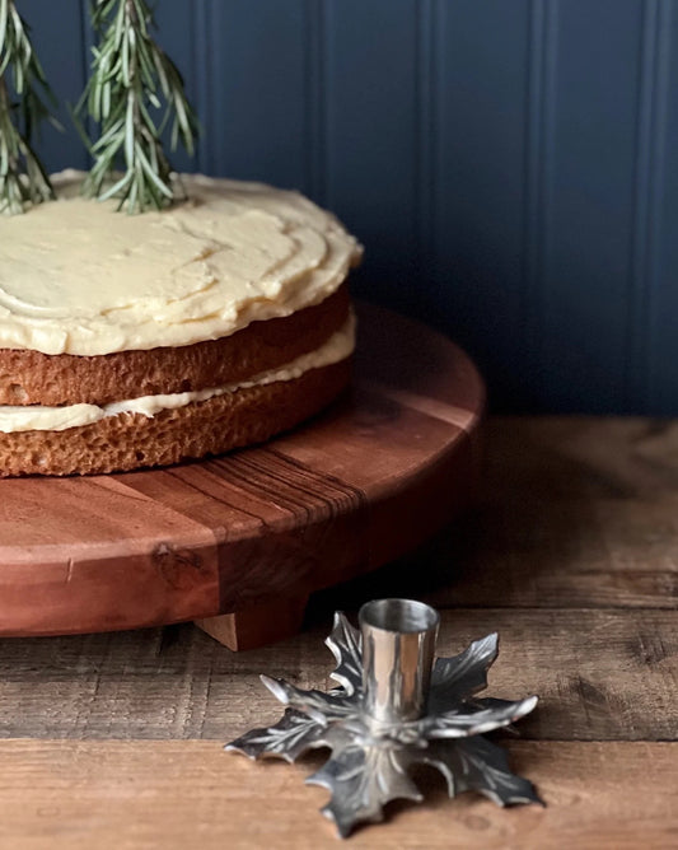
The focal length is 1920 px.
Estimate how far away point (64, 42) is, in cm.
84.9
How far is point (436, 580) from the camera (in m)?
0.708
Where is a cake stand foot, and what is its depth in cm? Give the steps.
Location: (257, 624)
Endpoints: (207, 634), (303, 613)
Span in the image = sqrt((303 - 207)^2 + (634 - 613)^2) = 98 px
True span: about 3.3 cm
Depth = focal length * true span / span in the image = 1920 * 3.3 / 98 = 64.7 cm
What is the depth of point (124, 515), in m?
0.614
